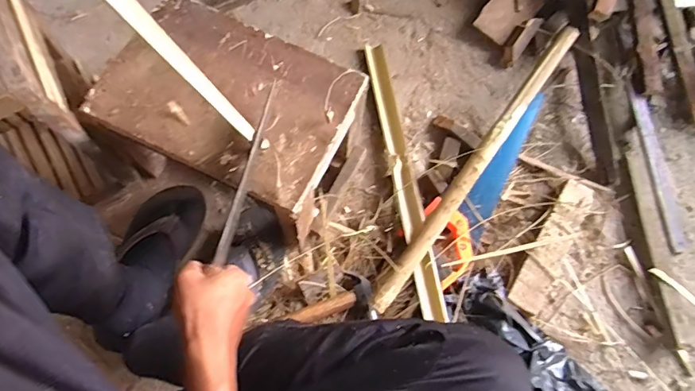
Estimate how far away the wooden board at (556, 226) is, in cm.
77.8
